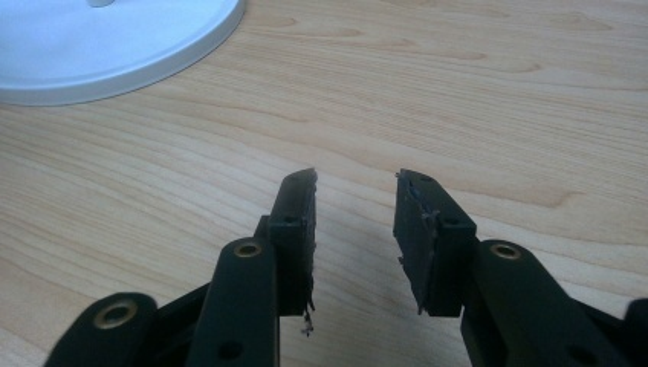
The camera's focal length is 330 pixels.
Compute the depth of the point at (161, 269) in camera coordinates. Answer in inches. A rough figure will do.

around 5 inches

Which is nearer to the camera, would you say: the point at (583, 20) or the point at (372, 75)?

the point at (372, 75)

Please determine whether the point at (376, 97) is closer to the camera than the point at (225, 161).

nope

More than 19 inches between the camera and the point at (126, 43)?

nope

